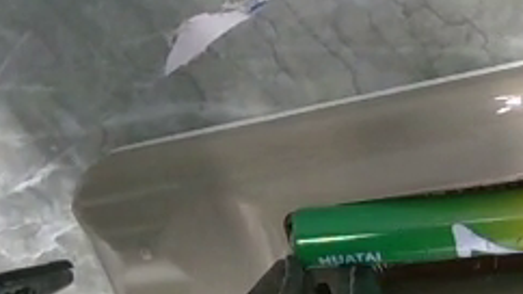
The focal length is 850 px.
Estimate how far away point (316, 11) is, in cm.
15.3
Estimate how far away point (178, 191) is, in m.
0.154
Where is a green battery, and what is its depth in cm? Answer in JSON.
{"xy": [413, 230], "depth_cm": 13.8}
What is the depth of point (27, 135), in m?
0.193
